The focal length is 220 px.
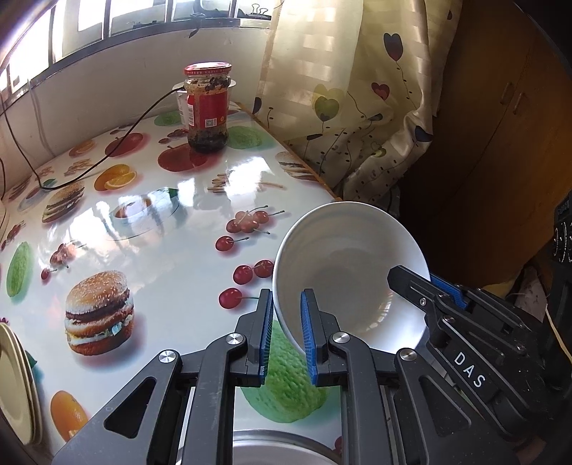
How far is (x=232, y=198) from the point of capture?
0.255 m

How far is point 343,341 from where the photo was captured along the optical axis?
0.077 m

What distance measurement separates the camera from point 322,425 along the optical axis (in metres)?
0.128

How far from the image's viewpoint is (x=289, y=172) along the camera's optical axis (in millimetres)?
299

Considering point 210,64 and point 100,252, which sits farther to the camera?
point 210,64

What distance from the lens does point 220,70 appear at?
0.701ft

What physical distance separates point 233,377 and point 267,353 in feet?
0.059

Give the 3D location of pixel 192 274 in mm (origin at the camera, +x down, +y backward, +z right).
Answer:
(32, -191, -86)

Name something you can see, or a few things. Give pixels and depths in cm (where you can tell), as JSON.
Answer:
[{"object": "black cable", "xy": [107, 153]}, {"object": "white bowl", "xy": [343, 275], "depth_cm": 16.0}, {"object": "table", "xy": [171, 229], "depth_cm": 21.6}, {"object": "red-lidded jar", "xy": [207, 107], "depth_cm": 24.8}, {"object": "heart-print curtain", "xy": [343, 89], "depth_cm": 32.9}]

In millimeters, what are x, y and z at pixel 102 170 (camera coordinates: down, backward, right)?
(-115, -256, -298)

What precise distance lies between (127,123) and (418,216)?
1.049 metres

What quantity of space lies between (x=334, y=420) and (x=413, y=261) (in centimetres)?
14.3

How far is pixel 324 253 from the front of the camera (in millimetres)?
155

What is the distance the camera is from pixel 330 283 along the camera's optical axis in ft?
0.516

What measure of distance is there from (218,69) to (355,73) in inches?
12.67

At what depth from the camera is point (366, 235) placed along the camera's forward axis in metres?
0.158

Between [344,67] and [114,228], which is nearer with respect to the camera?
[114,228]

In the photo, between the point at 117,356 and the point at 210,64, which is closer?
the point at 117,356
